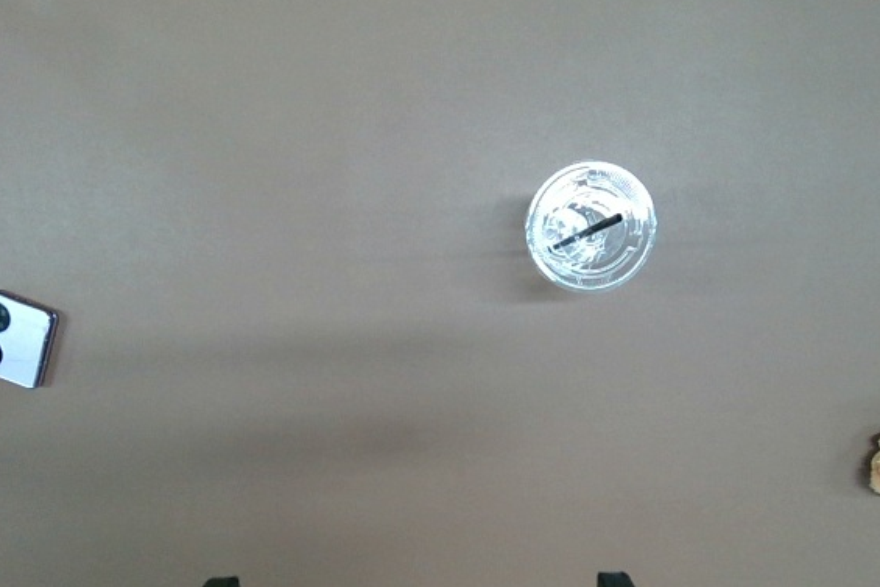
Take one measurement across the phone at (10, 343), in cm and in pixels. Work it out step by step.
True span ≈ 8.9 cm
Edges: (1, 378), (22, 298)
Span in pixels = √((22 - 1)² + (378 - 298)²) = 83 px
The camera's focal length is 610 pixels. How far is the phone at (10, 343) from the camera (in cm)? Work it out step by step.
Distance from the camera = focal length · true span / span in pixels = 610 · 8.9 / 83 = 65.4 cm
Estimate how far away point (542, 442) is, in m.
0.635
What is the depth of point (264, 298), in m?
0.616
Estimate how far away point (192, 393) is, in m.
0.638
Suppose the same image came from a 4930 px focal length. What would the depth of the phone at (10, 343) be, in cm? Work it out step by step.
Distance from the camera = focal length · true span / span in pixels = 4930 · 8.9 / 83 = 528.6 cm
